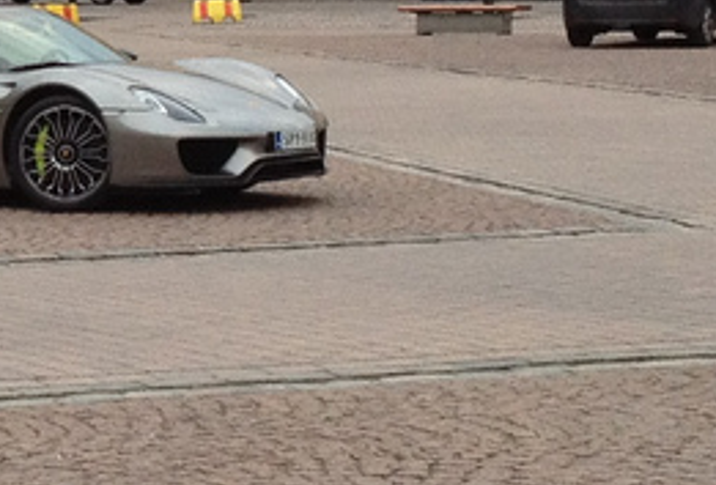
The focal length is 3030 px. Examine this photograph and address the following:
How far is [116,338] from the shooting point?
1142 cm

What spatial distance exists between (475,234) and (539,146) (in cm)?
624

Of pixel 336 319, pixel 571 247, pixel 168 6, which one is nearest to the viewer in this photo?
pixel 336 319

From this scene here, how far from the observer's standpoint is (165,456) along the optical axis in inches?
346

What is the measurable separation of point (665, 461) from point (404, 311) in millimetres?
3629

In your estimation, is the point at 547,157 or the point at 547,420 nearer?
the point at 547,420

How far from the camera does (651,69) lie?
1281 inches

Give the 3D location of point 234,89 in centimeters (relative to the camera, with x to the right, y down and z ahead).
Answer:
(-70, -87, 1707)

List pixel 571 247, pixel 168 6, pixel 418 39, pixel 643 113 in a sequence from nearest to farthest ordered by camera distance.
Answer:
pixel 571 247 → pixel 643 113 → pixel 418 39 → pixel 168 6

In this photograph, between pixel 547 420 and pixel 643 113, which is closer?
pixel 547 420

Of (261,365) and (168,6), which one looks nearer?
(261,365)

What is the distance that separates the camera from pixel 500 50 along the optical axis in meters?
38.1

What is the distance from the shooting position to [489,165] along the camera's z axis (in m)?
19.9

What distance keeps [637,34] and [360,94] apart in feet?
39.7

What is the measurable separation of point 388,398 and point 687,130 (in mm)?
13749

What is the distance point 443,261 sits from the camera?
14215 millimetres

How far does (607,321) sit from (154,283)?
2.26m

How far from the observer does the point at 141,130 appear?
1647 cm

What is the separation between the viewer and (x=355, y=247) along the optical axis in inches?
584

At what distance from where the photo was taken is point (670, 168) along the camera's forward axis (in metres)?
19.7

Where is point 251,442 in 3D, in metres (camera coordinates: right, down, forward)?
(-0.32, 0.59, 9.02)

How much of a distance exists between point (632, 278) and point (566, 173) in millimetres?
5694

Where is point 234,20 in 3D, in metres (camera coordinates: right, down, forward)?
(-2.06, -3.72, 50.69)
